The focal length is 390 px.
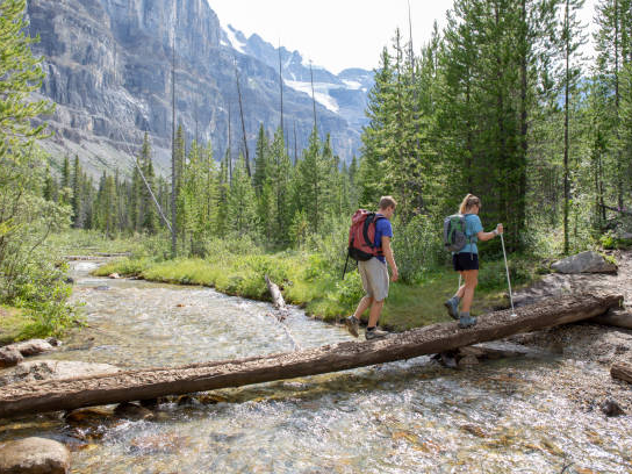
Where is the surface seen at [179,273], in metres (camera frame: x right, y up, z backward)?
(-8.74, -2.34, -24.88)

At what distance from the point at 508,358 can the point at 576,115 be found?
1918 centimetres

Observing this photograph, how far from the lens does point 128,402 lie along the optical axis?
5.46 meters

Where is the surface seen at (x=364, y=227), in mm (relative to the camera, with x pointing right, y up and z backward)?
(855, 176, -6919)

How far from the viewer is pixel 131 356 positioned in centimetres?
833

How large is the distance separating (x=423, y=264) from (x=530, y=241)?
15.0ft

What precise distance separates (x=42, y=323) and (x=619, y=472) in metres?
11.2

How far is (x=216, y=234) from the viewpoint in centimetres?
4159

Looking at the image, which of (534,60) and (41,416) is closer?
(41,416)

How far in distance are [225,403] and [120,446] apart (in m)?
1.58

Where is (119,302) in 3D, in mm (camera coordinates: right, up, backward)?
(-7843, -2612, -15460)

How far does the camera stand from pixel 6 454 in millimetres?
3989

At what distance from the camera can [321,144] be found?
43097mm

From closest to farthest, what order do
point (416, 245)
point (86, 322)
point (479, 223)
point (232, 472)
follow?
point (232, 472)
point (479, 223)
point (86, 322)
point (416, 245)

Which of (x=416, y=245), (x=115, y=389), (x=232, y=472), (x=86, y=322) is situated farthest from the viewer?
(x=416, y=245)

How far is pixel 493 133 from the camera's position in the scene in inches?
656

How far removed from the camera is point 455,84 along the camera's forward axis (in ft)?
67.0

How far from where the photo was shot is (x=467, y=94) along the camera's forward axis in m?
20.1

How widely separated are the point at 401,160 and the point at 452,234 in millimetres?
13629

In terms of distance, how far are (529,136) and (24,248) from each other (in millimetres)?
19429

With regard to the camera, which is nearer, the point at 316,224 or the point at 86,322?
the point at 86,322

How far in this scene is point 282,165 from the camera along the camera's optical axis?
49.4 meters

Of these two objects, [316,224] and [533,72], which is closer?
[533,72]
